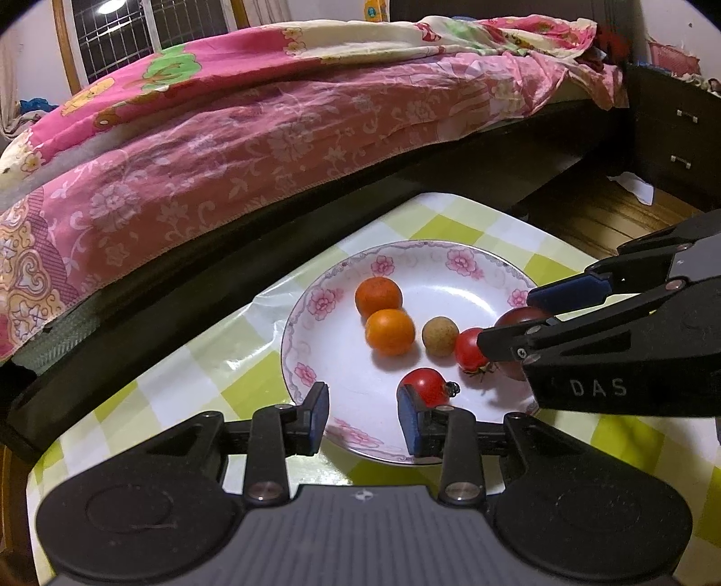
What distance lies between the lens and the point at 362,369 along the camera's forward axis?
224 mm

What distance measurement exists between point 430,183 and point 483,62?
236 mm

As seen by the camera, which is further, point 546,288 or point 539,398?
point 546,288

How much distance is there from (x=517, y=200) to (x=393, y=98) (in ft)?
1.100

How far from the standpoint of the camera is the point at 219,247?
0.272 metres

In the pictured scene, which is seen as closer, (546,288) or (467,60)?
(546,288)

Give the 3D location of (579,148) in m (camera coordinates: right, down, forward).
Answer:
(0.556, -0.421, 0.654)

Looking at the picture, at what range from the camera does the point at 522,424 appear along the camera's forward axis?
0.090 meters

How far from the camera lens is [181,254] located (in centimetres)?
25.3

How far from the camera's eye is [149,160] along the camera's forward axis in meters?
0.212

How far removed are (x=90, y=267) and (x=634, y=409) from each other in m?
0.331

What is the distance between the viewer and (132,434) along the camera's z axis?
0.205m

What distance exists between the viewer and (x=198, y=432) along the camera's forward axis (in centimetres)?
8.1

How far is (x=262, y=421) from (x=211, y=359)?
0.177m

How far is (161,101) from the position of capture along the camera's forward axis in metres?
0.211

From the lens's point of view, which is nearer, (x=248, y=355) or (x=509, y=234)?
(x=248, y=355)

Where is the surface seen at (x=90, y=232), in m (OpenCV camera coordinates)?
(-0.215, -0.063, 0.194)

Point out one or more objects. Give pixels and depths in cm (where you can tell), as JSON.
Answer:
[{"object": "stem", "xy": [452, 389], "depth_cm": 18.0}, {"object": "red tomato", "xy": [470, 348]}, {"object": "dark fruit", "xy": [518, 318]}]
